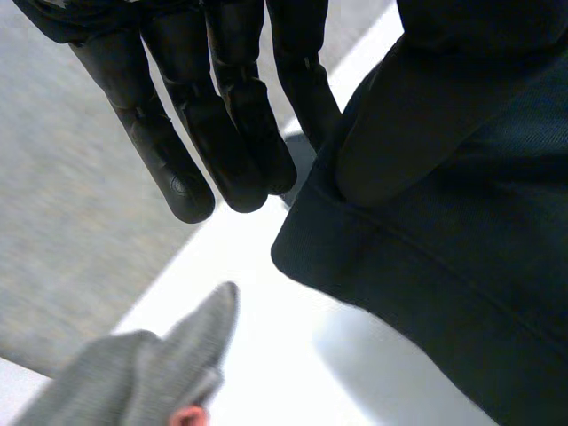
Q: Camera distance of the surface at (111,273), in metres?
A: The surface at (111,273) sits about 0.61 metres away.
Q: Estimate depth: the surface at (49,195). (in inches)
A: 22 inches, roughly.
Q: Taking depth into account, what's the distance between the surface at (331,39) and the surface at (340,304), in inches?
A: Around 23 inches.
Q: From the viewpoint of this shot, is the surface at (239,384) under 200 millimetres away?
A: No
